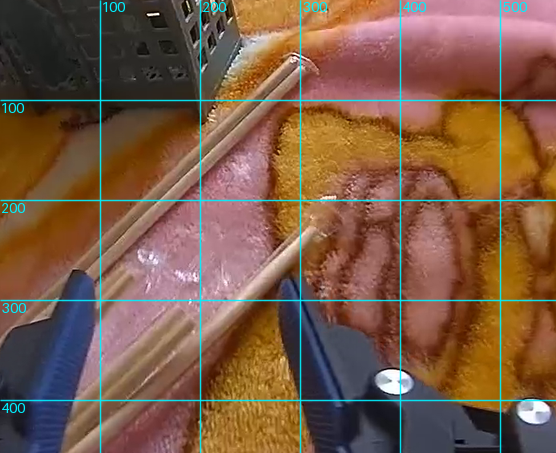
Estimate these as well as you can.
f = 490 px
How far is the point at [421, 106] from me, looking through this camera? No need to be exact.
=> 21 centimetres from the camera.
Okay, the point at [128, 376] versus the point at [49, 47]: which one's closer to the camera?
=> The point at [128, 376] is in front.
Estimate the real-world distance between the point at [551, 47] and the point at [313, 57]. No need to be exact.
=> Somewhere around 12 centimetres.
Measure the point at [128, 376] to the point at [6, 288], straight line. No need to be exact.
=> Looks like 8 centimetres.
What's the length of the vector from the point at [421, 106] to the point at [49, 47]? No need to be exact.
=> Estimated: 19 centimetres.
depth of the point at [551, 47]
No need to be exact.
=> That's 20 centimetres.
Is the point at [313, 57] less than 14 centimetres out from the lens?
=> No.
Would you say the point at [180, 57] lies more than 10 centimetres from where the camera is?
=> Yes.
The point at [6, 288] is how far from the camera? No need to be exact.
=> Approximately 19 centimetres.
